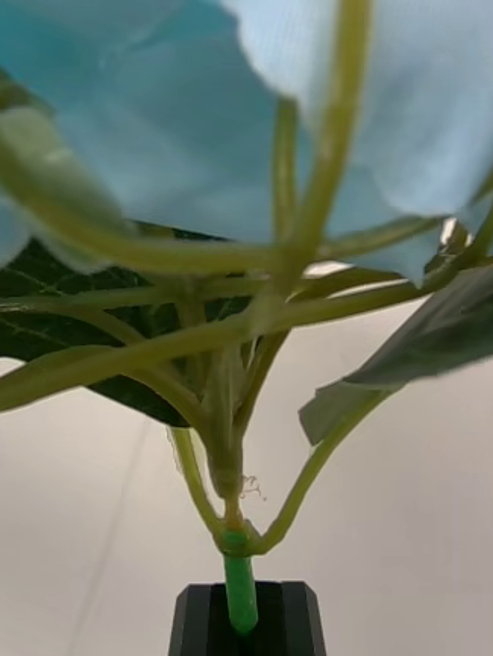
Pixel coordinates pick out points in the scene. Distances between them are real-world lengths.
(1) How far does the spot at pixel column 251, row 427 sit from the spot at pixel column 290, row 381? Tell me briefly.
Solution: Roughly 0.027 metres in a straight line.
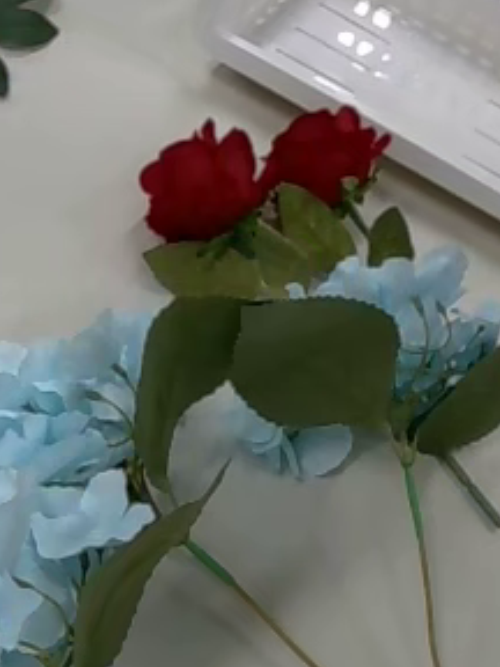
(2) How far does the spot at pixel column 353, row 279 sit from the spot at pixel column 290, row 72? Tell me briefly.
Solution: Roughly 0.271 metres in a straight line.
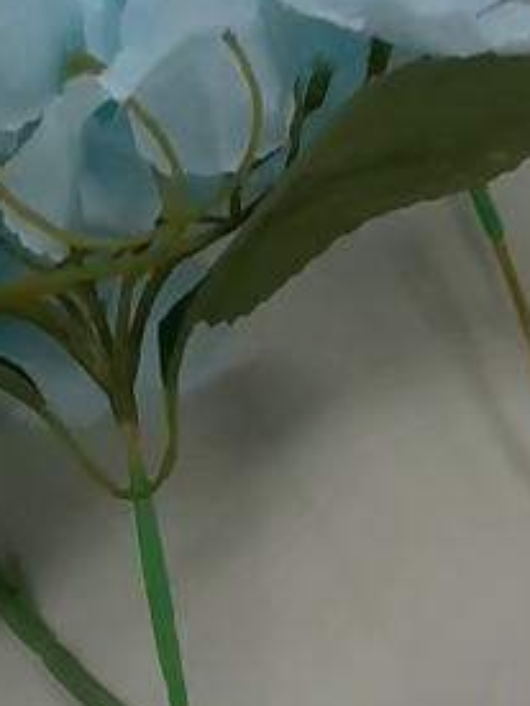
(3) How far does the spot at pixel column 387, row 615 sit from the spot at pixel column 433, row 211? Tell me briefly.
Solution: Roughly 0.108 metres in a straight line.
